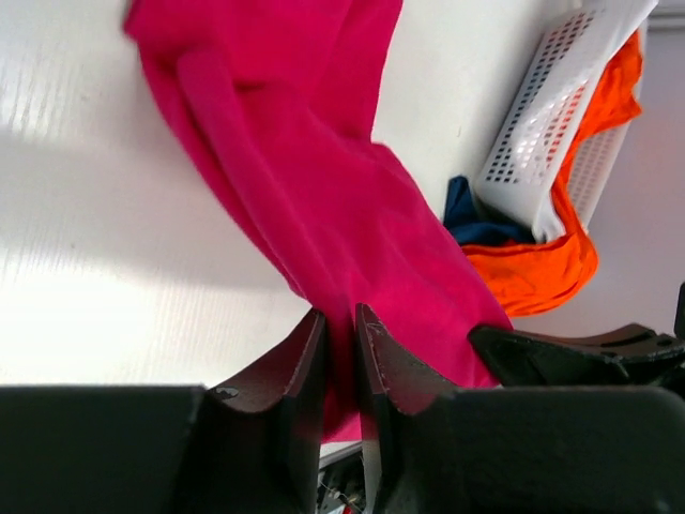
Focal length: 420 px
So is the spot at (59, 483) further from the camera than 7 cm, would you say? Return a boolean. false
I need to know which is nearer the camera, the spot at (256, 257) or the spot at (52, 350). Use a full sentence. In this photo, of the spot at (256, 257) and the spot at (52, 350), the one closer to the camera is the spot at (52, 350).
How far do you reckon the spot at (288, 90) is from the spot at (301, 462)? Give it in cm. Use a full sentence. The estimated distance from the spot at (301, 462) to the spot at (288, 90) is 23.5 cm.
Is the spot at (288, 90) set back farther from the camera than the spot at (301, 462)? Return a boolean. true
